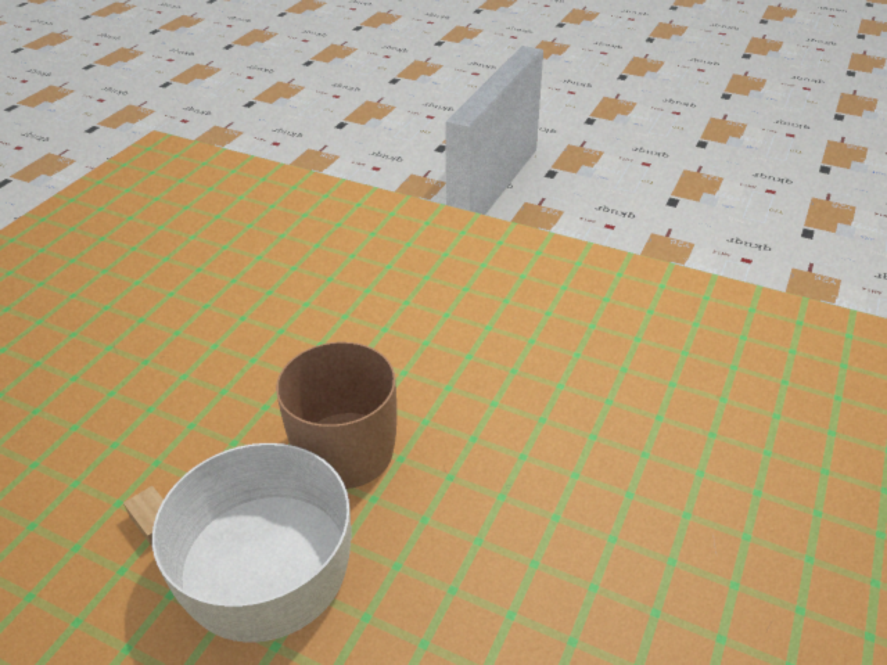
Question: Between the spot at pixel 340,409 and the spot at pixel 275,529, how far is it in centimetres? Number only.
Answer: 13.0

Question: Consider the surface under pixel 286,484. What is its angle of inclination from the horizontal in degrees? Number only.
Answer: 80

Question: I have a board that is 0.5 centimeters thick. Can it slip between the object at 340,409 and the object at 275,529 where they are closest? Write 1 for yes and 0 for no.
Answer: 1

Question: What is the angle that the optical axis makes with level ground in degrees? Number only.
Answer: 42

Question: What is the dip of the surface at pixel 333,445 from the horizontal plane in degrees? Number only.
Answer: 89

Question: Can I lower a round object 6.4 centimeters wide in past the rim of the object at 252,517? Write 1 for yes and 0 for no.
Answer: 1

